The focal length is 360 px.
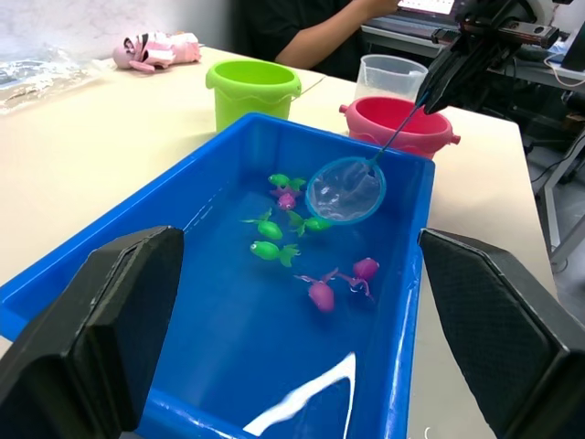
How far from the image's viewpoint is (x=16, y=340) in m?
0.055

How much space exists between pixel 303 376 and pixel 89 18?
800 millimetres

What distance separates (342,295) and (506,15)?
10.16 inches

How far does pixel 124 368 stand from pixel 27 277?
0.524 feet

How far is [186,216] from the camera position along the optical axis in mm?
307

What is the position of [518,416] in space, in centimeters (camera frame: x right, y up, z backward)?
(4.1, -3.5, -6.3)

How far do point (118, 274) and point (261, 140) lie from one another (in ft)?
1.104

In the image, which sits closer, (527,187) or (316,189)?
(316,189)

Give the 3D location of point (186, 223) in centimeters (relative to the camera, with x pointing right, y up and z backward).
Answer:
(-8.9, -0.3, -31.3)

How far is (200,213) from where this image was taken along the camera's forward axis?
33.2 cm

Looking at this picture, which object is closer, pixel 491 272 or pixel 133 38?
pixel 491 272

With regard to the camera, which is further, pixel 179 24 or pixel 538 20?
pixel 179 24

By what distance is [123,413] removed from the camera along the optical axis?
0.067 metres

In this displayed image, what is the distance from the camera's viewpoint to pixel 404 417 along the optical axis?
0.148 meters

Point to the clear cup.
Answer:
(388,75)

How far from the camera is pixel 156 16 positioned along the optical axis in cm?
80.6

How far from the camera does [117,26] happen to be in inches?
29.62

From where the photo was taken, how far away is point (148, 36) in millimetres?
698
